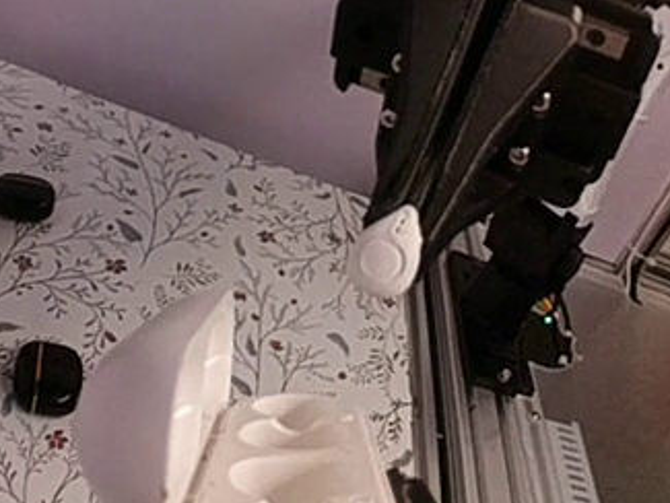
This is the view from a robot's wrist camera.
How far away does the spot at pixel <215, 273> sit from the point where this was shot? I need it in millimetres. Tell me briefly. The depth is 589 mm.
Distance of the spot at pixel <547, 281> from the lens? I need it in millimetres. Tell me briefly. Roughly 623 mm.
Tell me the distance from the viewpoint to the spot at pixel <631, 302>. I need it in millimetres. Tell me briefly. Estimated at 850 mm.
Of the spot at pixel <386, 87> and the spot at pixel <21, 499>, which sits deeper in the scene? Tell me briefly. the spot at pixel <21, 499>
